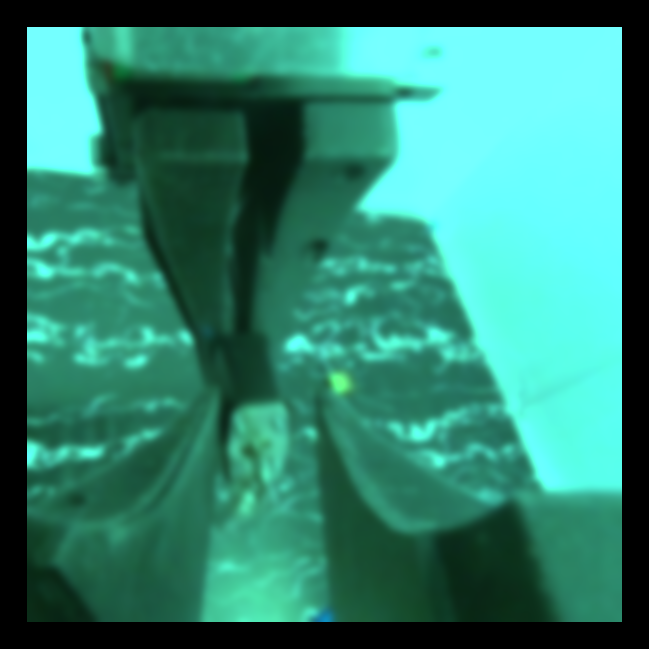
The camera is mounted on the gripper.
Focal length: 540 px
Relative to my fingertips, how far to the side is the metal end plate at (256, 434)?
It's 0.1 inches left.
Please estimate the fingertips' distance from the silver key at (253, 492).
It measures 1.0 inches.
